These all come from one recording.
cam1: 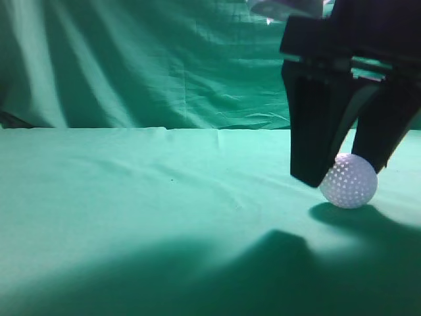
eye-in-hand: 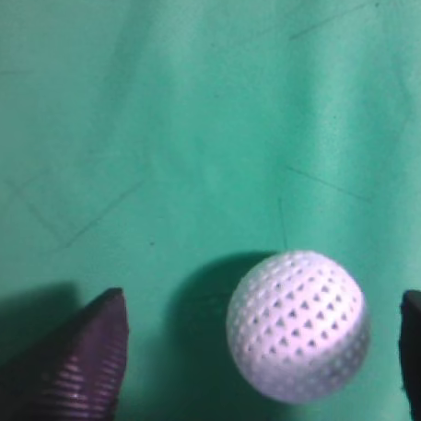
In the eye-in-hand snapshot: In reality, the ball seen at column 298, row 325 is 38 mm wide.
